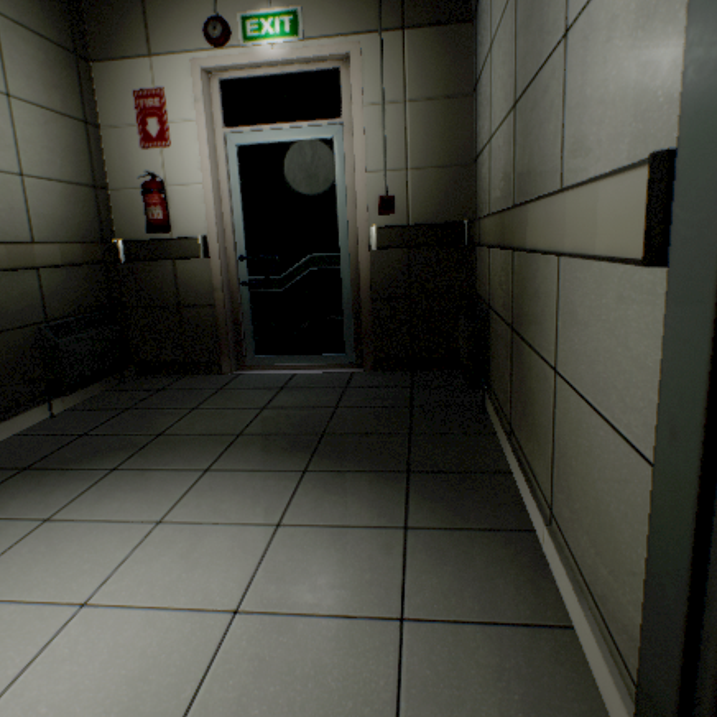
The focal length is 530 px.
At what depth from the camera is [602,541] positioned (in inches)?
50.6

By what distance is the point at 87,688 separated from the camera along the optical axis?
1333 millimetres

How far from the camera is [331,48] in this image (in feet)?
12.9

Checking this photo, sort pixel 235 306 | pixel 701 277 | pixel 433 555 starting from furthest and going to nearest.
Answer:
1. pixel 235 306
2. pixel 433 555
3. pixel 701 277

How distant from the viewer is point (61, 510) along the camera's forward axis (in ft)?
7.44

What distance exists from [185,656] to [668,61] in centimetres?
173

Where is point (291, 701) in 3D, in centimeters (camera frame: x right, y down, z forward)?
(-16, 83, 127)

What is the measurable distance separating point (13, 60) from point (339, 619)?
12.9ft

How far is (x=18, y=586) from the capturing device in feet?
5.77

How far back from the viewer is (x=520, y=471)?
2.24 m

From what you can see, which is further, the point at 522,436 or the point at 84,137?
the point at 84,137

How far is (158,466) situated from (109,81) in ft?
10.9

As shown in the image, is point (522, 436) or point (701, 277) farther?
point (522, 436)

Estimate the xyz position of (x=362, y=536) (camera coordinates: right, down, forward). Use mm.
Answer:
(14, 665, 1970)

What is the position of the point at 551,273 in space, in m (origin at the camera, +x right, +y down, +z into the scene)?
(0.62, -0.27, 1.71)

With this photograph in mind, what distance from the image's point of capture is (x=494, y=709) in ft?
4.04

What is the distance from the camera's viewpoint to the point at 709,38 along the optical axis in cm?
70

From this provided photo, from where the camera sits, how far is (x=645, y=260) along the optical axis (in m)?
0.90

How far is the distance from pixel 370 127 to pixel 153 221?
1.88 m

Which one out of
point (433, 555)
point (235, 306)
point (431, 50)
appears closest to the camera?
point (433, 555)

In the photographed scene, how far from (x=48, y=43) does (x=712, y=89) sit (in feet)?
14.6

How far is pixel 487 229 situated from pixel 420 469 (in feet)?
4.50

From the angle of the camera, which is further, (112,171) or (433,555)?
(112,171)
